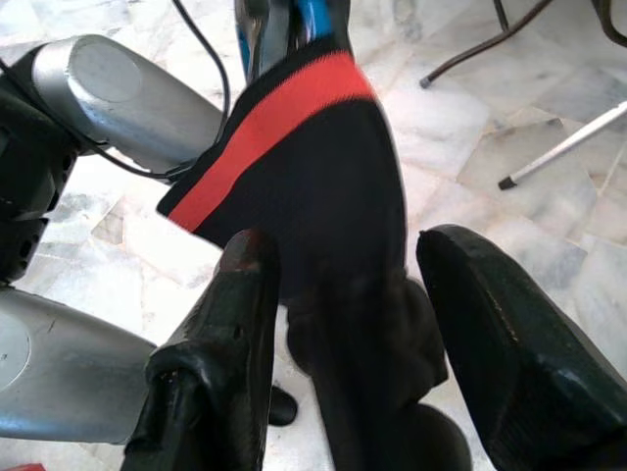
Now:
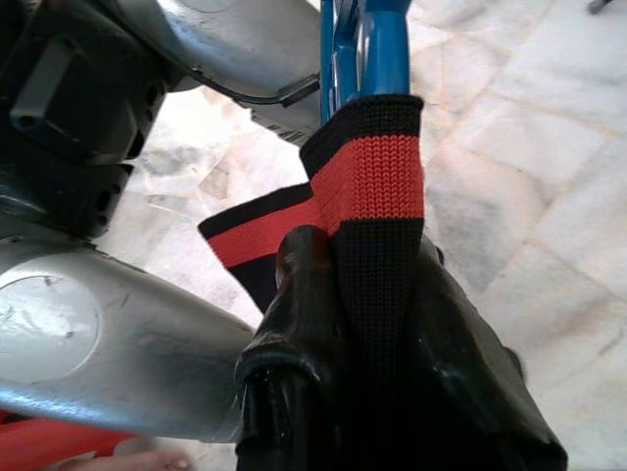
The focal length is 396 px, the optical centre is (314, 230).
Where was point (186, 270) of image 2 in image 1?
hidden
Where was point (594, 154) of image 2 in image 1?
[434, 194]
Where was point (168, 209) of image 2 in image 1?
[57, 257]
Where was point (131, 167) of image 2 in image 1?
[47, 219]
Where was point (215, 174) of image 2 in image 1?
[108, 219]
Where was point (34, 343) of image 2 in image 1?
out of view
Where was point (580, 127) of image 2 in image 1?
[423, 173]
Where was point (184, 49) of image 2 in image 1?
[96, 129]
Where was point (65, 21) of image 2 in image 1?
out of view
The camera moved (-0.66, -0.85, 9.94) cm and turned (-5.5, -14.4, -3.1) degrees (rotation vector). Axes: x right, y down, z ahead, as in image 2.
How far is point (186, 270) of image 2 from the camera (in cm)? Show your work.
Same point in image 1: hidden, so can't triangulate
Depth ≈ 94.7 cm
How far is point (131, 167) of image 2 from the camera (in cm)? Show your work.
Same point in image 1: (47, 219)
Lens distortion: small
With the camera's turn undone = (47, 219) rotated by (5.5, 14.4, 3.1) degrees = (173, 174)
Shift in x = 173 - 131 = 42 px
Pixels from centre = 173 - 314 = -141 px
Depth = (focal length · move right - pixels from centre · move ahead) / shift = (396 · (-0.66) - (-141) · 9.94) / 42 = (-261.36 - (-1401.54)) / 42 = 1140.18 / 42 = 27.1 cm
